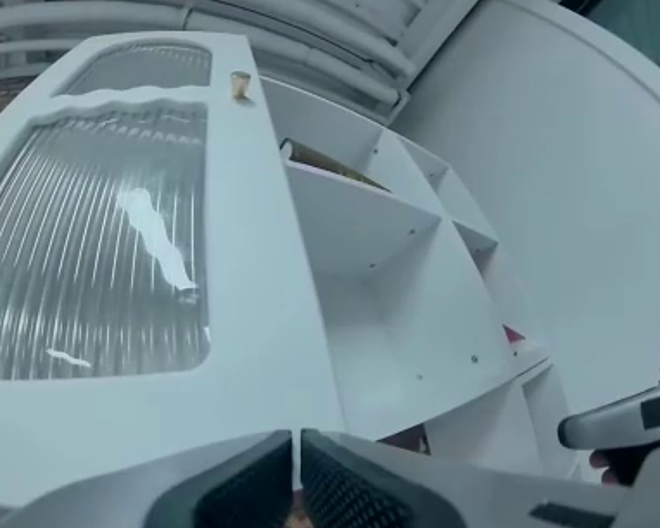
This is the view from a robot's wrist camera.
Input: What's the camera depth reading for the knob at pixel [241, 83], in meters? Roughly is fine.
Output: 0.22 m.
Input: If I'm looking through this camera, how far away is point [165, 107], in meters? Roughly is fine.
Output: 0.21 m.
Input: I need to know which is nearer the camera, point [332, 268] or point [261, 349].
Output: Point [261, 349].
Input: Is point [386, 242] in front of point [377, 458], as seen from the camera? (yes/no)
Output: No.
Input: How far away from the viewer does point [348, 83] sit, in meters? Roughly is fine.
Output: 1.11 m.
Input: Estimate, in the real 3D scene, the distance from the knob at pixel [241, 83] to point [348, 83]. [meters] Roughly is fine.
Output: 1.11 m.
